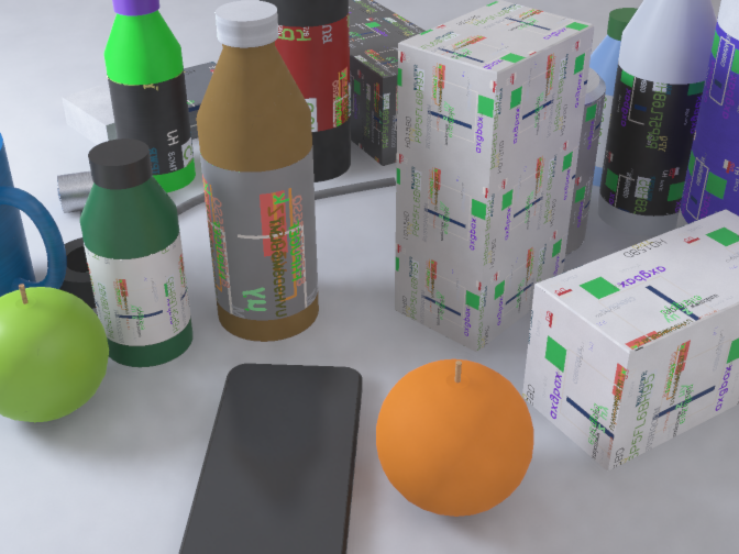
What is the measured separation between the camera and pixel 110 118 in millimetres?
745

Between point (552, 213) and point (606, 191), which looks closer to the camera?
point (552, 213)

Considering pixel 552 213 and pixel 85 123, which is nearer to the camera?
pixel 552 213

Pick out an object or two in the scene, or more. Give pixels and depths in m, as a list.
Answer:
- box [668, 334]: 0.442 m
- bottle [258, 181]: 0.499 m

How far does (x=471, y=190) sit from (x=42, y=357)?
223mm

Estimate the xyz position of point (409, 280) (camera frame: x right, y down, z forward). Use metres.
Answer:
(0.023, 0.002, 0.559)

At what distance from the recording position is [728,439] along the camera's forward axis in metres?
0.49

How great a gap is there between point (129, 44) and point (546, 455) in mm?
374

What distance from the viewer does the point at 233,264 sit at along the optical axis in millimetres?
531

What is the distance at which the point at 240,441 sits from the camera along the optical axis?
0.48 meters

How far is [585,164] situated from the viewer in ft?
1.94

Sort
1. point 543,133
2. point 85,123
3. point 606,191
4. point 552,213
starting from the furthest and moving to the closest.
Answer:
point 85,123, point 606,191, point 552,213, point 543,133

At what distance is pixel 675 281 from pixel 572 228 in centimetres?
14.1

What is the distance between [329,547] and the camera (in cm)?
42.4

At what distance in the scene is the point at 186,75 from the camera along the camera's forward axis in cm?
80.2

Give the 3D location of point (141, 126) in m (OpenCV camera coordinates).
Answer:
(-0.154, -0.101, 0.667)

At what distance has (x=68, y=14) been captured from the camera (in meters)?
1.00

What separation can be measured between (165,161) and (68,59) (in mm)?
284
